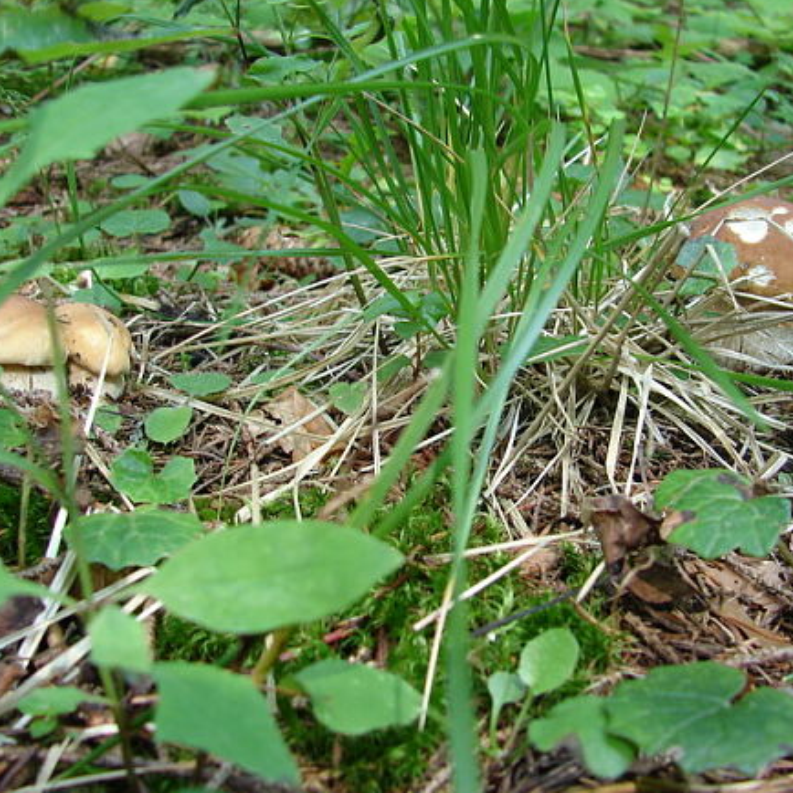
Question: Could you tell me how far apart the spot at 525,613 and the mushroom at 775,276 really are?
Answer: About 0.265 m

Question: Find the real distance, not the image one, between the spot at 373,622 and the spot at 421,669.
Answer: About 0.029 m

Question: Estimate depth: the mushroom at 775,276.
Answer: About 0.593 m

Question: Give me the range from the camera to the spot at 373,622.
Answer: About 0.418 m

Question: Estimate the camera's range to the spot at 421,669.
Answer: About 0.399 m

